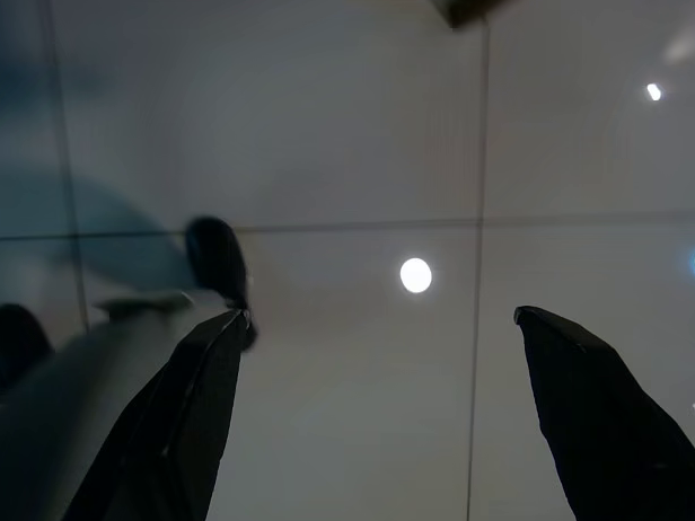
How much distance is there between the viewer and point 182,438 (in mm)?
71

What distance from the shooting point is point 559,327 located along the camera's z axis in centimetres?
9.8

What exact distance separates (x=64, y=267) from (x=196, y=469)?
0.695 metres

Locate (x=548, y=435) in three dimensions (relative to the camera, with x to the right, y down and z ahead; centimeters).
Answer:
(4.3, 3.8, 10.1)

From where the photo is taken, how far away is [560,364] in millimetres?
94

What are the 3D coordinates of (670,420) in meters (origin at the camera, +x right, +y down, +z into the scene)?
(0.052, 0.026, 0.075)

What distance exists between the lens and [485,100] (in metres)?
0.756

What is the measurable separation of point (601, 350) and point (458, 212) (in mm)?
713

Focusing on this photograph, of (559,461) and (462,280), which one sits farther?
(462,280)

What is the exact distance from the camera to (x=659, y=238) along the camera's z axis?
36.74 inches

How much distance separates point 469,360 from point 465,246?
19.7 centimetres

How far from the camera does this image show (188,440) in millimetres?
74

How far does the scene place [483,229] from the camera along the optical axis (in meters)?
0.771

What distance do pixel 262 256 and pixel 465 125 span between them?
39.4 centimetres

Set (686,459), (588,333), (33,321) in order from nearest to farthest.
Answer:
(686,459) < (588,333) < (33,321)

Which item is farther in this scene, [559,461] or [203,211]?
[203,211]

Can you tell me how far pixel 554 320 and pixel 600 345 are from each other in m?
0.014

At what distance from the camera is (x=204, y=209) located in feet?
2.189

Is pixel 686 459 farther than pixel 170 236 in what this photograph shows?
No

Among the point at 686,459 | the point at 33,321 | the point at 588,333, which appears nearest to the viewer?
the point at 686,459

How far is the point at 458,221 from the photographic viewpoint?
2.562 feet

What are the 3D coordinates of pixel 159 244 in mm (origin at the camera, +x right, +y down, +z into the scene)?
(-279, -24, 684)

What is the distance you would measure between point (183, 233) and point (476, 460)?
2.061ft
